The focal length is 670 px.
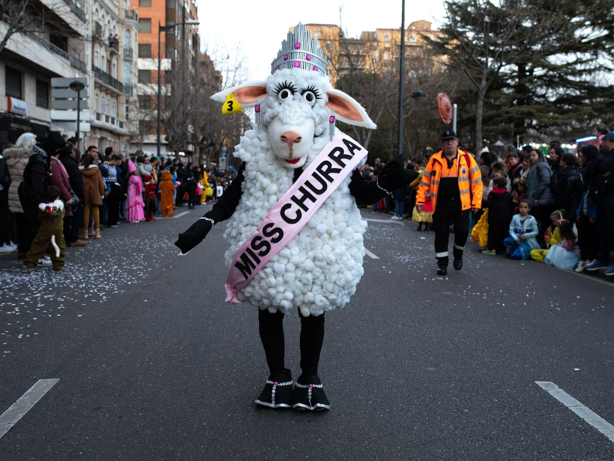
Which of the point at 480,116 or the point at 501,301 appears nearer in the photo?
the point at 501,301

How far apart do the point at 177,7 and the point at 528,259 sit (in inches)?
2596

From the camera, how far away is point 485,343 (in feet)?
18.2

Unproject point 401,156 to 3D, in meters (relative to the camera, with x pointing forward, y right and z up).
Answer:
(3.75, 0.53, 0.41)

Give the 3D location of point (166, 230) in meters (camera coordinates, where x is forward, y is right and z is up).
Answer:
(16.20, -3.39, -0.01)

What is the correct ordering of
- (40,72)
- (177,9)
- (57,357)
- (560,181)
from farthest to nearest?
(177,9)
(40,72)
(560,181)
(57,357)

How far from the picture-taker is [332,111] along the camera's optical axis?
402 cm

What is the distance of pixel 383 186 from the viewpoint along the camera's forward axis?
3.88 m

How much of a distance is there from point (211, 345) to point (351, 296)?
98.6 inches

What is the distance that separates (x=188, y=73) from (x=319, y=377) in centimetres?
4099

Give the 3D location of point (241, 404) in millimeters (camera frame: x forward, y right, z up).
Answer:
(4020, -394, -1034)

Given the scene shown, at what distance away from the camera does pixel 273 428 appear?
366cm

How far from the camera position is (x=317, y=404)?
153 inches

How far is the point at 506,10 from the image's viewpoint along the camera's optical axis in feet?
85.2

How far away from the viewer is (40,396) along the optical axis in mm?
4156

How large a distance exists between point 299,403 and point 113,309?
352 cm

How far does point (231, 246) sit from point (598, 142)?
28.0ft

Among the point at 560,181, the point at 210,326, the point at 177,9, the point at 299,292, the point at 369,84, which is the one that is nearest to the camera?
the point at 299,292

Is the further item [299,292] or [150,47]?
[150,47]

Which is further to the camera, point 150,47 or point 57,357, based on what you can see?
point 150,47

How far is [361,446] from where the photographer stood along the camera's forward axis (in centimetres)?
343

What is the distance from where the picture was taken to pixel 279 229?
3733 mm

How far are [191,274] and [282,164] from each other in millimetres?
5483
